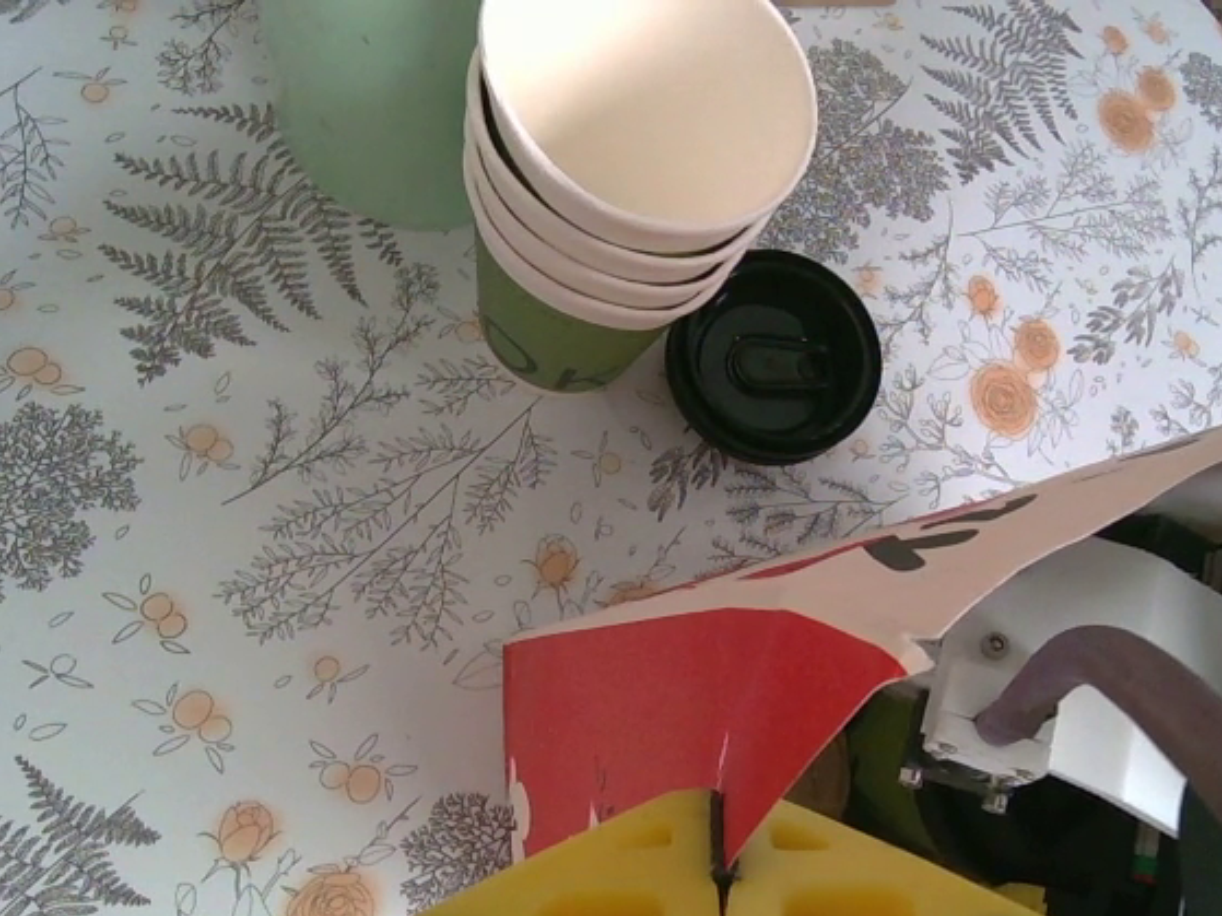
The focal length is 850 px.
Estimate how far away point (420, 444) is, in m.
0.330
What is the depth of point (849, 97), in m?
0.438
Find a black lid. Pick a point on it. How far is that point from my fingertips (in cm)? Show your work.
Where the fingertips would meet: at (721, 837), depth ≈ 9.4 cm
Black lid: at (777, 361), depth ≈ 37.0 cm
Ahead = object depth − fingertip depth = 37.0 − 9.4 = 27.6 cm
Right of the fingertips ≈ 3.0 cm
Down from the fingertips ≈ -10.6 cm
Total distance = √(ahead² + right² + down²) = √(27.6² + 3.0² + (-10.6)²) = 29.7 cm
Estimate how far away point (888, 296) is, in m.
0.419
